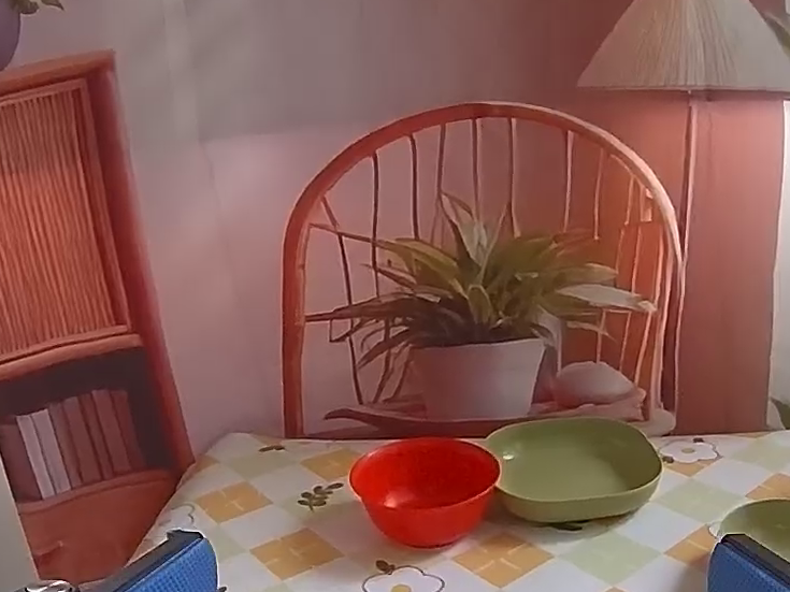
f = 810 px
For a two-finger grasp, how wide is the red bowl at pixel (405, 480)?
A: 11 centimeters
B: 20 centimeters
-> A: 11 centimeters
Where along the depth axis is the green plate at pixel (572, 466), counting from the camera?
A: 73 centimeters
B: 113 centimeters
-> A: 73 centimeters
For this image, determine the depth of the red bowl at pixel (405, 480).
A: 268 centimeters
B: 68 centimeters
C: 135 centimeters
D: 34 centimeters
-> B: 68 centimeters
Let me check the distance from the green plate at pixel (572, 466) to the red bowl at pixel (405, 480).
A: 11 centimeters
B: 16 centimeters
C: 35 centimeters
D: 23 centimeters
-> B: 16 centimeters
